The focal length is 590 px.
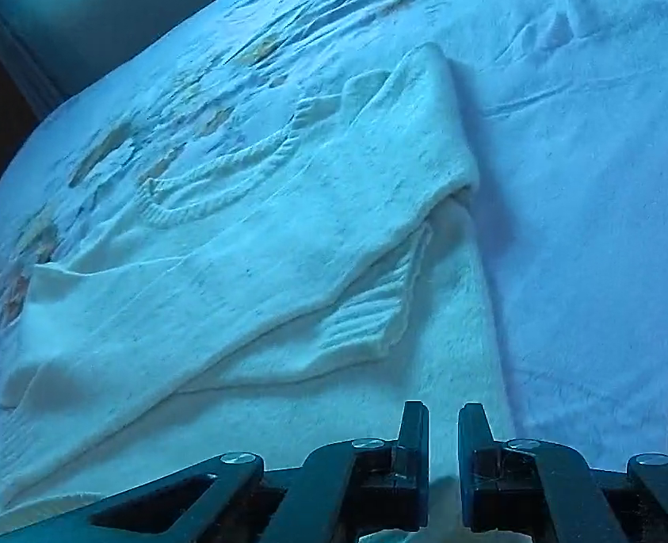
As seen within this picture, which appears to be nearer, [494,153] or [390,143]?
[494,153]

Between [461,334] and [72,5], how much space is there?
84.81 inches

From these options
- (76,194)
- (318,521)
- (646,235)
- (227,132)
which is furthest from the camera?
(76,194)

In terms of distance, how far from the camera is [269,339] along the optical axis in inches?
11.28

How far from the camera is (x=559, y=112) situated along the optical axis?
28.9 cm

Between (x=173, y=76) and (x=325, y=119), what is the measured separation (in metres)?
0.494

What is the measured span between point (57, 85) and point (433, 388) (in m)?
2.114

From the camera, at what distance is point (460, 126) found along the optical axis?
306mm

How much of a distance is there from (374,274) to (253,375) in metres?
0.074

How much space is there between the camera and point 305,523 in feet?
0.238

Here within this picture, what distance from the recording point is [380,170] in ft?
1.063

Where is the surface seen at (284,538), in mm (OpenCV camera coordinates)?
(-7, 33, 69)

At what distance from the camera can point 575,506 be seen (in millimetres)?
71

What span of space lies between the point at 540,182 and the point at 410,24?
26.4cm

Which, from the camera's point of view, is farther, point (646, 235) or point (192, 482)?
point (646, 235)

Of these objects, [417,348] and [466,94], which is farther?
[466,94]

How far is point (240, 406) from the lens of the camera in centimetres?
27.1

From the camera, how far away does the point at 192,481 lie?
87 millimetres

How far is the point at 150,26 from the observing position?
189.3 cm

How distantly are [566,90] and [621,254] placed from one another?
130 mm

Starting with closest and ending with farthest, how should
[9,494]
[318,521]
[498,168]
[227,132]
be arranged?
[318,521] < [498,168] < [9,494] < [227,132]

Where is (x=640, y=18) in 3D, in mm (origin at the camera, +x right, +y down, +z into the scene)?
(185, -161, 309)

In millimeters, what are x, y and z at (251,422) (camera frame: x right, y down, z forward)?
(-39, 67, 262)
